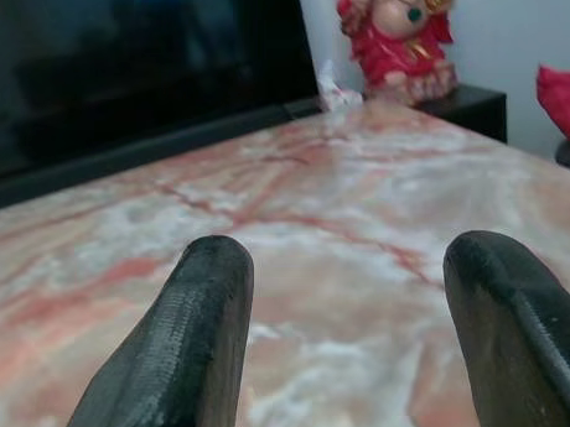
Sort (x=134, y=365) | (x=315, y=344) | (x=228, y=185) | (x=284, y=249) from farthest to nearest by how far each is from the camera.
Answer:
(x=228, y=185) > (x=284, y=249) > (x=315, y=344) > (x=134, y=365)

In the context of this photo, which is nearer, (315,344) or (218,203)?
(315,344)

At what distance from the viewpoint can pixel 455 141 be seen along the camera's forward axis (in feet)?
1.86

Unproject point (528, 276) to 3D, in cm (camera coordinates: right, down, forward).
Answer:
(3.9, 1.0, 7.9)

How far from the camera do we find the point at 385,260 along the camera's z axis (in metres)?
0.38

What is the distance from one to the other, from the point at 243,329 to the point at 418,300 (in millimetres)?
250

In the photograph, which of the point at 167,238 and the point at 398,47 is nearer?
the point at 167,238

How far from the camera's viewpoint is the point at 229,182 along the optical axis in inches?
25.24

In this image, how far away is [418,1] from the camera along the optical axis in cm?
132.7

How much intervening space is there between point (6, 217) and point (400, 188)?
580 millimetres

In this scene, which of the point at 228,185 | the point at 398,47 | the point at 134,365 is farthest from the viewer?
the point at 398,47

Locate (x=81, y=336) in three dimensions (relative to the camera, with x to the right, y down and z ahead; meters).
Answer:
(-0.156, 0.095, 0.392)

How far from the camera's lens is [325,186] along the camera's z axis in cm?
54.7

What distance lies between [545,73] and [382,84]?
0.52 metres

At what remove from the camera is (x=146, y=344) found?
0.214ft

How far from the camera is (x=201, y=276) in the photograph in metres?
0.08

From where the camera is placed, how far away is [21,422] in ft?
1.04

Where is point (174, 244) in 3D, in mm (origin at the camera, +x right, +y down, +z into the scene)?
(-110, 32, 509)

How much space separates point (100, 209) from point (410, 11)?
101.4 centimetres

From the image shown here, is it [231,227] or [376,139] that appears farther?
[376,139]

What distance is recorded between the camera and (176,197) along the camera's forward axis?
0.64 meters

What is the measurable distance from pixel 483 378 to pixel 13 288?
1.712 ft

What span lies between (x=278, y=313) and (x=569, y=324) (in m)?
0.29
